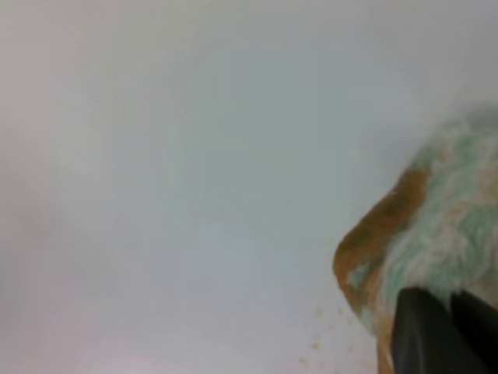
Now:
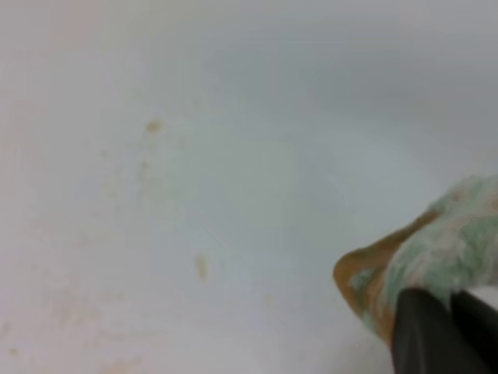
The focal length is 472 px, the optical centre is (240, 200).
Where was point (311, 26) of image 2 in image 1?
out of view
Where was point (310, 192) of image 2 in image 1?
out of view
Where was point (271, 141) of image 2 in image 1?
out of view
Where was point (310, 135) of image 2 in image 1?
out of view
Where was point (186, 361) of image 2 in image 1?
out of view
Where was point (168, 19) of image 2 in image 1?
out of view
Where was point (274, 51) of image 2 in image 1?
out of view
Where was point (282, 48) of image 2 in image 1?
out of view
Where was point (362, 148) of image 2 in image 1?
out of view
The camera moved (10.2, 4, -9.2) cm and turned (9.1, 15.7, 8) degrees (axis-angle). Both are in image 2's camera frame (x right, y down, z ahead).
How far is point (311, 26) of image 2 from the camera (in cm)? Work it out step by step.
Same point in image 1: out of view, so can't triangulate
Estimated depth ≈ 35.2 cm
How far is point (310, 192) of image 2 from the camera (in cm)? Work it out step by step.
Same point in image 1: out of view, so can't triangulate
Estimated depth ≈ 32.0 cm
